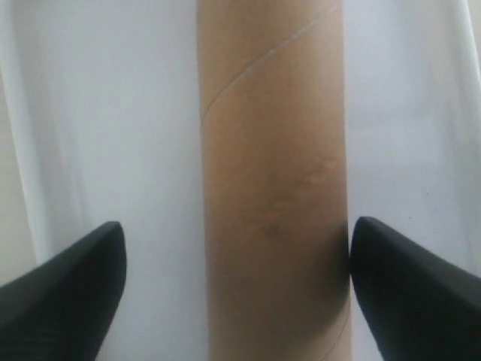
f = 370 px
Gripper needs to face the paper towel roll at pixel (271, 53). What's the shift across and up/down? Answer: Right by 0.8 cm, up by 6.4 cm.
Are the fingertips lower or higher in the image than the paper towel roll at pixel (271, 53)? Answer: Lower.
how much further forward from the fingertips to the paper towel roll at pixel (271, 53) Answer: 1.1 cm.
